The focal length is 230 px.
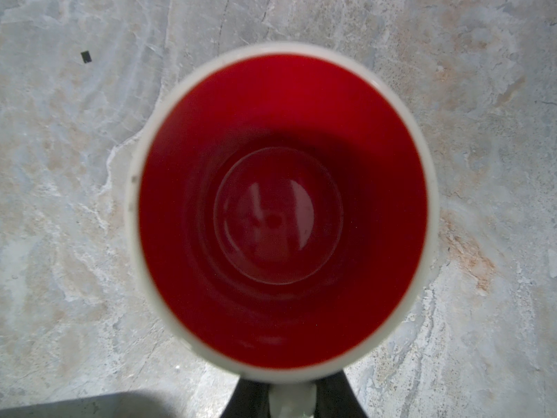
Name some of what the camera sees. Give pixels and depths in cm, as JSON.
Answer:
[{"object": "white mug", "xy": [283, 203], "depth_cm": 13.3}]

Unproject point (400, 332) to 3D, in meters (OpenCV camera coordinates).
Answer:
(0.079, 0.074, 0.149)

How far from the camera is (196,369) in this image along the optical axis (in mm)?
142

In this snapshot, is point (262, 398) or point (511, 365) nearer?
point (262, 398)

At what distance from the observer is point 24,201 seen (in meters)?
0.144

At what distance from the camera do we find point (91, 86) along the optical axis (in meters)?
0.150

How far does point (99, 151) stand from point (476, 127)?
0.812ft

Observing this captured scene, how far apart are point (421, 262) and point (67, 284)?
0.183 meters

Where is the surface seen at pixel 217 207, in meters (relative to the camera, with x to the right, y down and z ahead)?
(-0.032, -0.001, 0.126)

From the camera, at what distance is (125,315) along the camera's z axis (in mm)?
143

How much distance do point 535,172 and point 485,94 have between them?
63 millimetres

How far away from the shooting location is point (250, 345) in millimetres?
71

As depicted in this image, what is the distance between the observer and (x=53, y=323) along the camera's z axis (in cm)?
14.1

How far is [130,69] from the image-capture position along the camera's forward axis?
0.151m

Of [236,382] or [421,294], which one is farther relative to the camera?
[421,294]

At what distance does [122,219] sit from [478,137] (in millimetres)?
238

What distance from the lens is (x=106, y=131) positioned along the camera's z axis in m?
0.148
